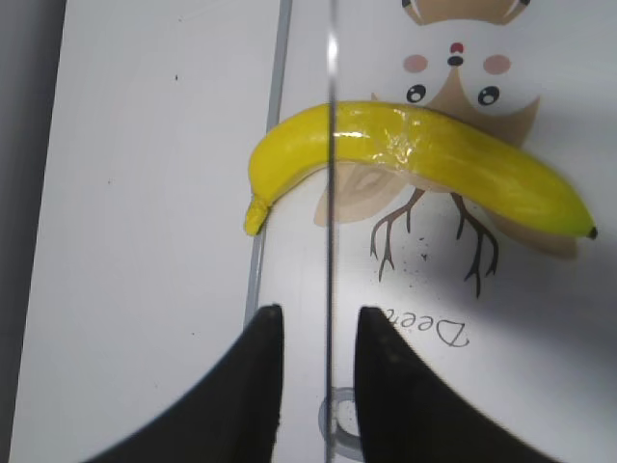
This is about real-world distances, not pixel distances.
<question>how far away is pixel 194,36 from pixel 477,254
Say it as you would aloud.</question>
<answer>eight inches</answer>
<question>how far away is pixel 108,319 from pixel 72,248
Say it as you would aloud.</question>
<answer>two inches</answer>
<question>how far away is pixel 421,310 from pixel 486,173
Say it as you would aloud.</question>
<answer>three inches</answer>
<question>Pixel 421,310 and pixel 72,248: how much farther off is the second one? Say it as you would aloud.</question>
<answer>three inches</answer>
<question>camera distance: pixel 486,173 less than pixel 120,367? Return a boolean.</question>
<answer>true</answer>
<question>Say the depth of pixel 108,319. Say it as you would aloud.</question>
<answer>thirteen inches</answer>
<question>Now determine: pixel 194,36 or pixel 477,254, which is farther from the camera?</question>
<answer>pixel 194,36</answer>
